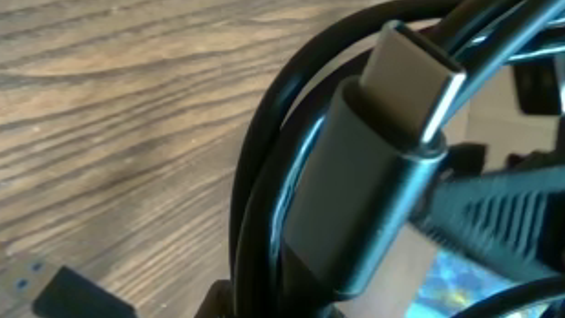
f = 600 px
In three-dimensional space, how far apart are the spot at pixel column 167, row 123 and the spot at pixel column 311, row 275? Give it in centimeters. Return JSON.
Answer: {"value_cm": 16.1}
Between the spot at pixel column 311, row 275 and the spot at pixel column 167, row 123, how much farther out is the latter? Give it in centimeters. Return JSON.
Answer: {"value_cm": 14.9}
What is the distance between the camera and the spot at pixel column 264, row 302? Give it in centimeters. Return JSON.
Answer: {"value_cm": 8.9}
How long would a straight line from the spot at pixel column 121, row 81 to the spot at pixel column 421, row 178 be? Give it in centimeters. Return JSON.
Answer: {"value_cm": 15.2}
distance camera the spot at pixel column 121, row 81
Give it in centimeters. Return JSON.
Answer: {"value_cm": 20.6}
